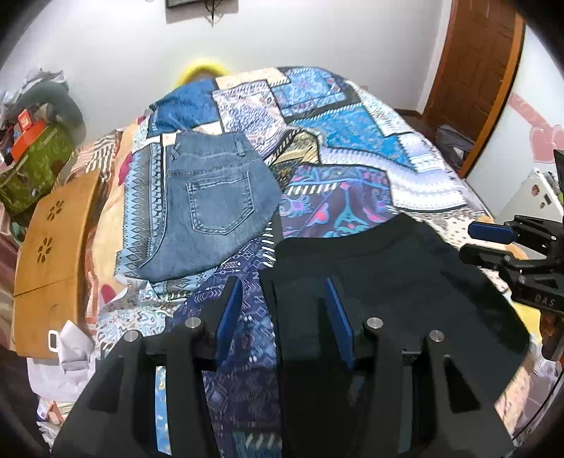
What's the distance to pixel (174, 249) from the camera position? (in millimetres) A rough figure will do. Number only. 297
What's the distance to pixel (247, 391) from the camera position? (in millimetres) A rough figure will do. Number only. 142
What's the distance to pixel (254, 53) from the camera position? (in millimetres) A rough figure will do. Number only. 1013
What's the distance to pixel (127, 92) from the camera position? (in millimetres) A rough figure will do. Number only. 863
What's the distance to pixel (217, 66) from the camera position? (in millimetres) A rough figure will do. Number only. 1002
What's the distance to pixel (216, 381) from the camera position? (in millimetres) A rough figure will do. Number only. 164
